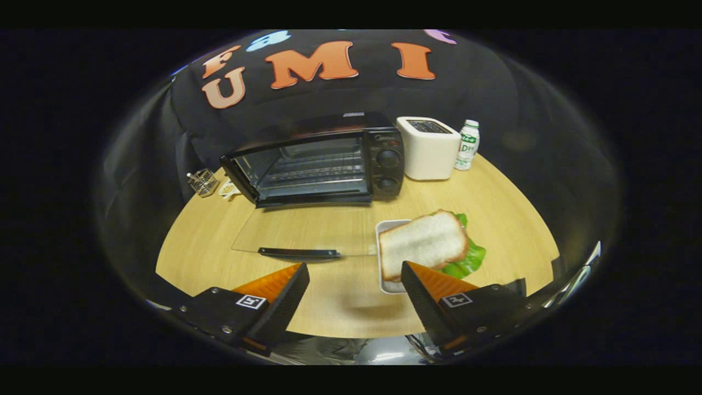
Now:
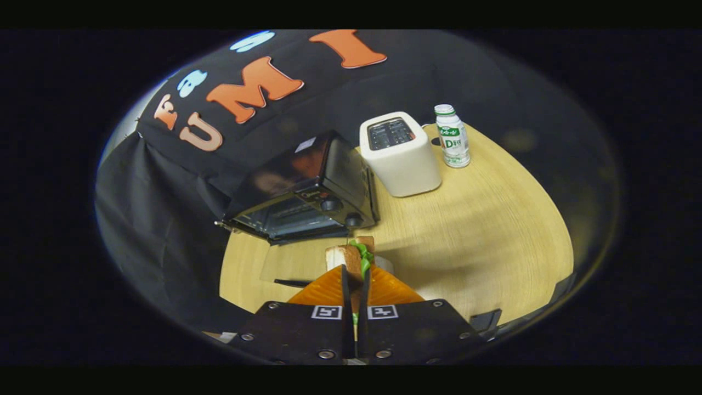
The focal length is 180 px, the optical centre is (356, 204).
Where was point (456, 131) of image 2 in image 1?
[474, 140]
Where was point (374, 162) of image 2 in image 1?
[418, 139]
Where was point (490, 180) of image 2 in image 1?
[487, 183]
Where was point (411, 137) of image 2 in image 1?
[447, 132]
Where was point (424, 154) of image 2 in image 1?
[455, 146]
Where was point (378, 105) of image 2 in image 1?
[399, 109]
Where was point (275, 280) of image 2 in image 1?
[260, 248]
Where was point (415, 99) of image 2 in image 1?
[431, 114]
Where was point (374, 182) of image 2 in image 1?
hidden
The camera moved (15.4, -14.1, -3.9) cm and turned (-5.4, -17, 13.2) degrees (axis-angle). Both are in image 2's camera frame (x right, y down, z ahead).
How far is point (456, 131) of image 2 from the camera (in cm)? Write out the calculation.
Match in image 1: (474, 140)
Lens distortion: too large to triangulate
Depth ≈ 29.2 cm
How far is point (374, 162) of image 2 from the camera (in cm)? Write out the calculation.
Match in image 1: (418, 139)
Lens distortion: too large to triangulate
Depth ≈ 31.4 cm
